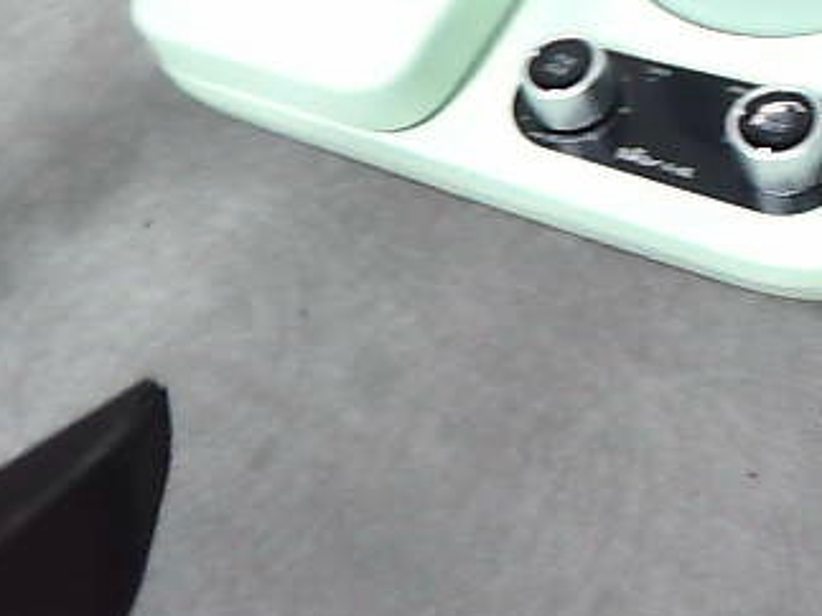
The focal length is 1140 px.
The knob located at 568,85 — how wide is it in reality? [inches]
I'd put it at 1.4 inches.
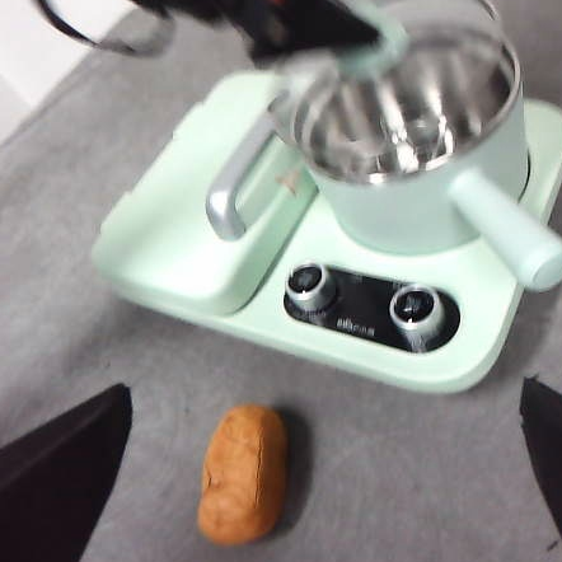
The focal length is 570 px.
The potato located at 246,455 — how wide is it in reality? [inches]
I'd put it at 2.2 inches.
